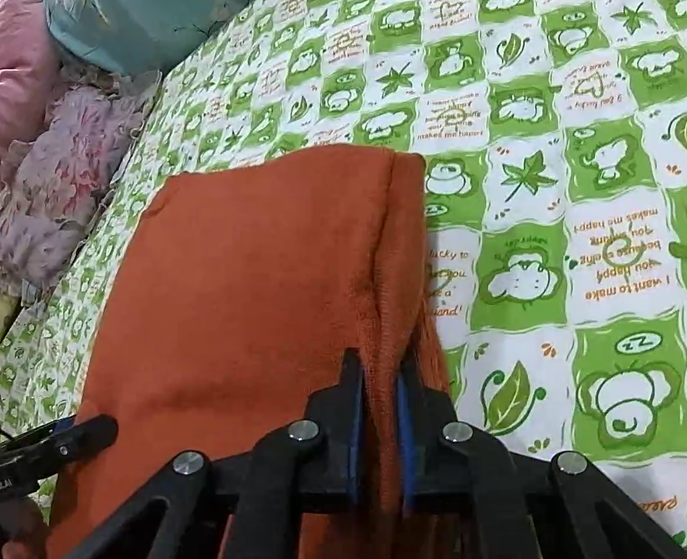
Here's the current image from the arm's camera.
Camera distance of point (x=83, y=300)?
It's roughly 37 centimetres from the lens.
Estimate the distance that separates point (x=244, y=6) and point (x=228, y=68).
About 11 centimetres.
If you stretched a string from point (x=601, y=33) straight to point (x=87, y=426), how long would it be?
My estimate is 36 centimetres.
Determine whether point (x=440, y=436) is located at a distance greater than 6 centimetres from the camera. True or false?
true
Is the separation between point (x=129, y=361) and the camera under 10 centimetres? True or false?
false
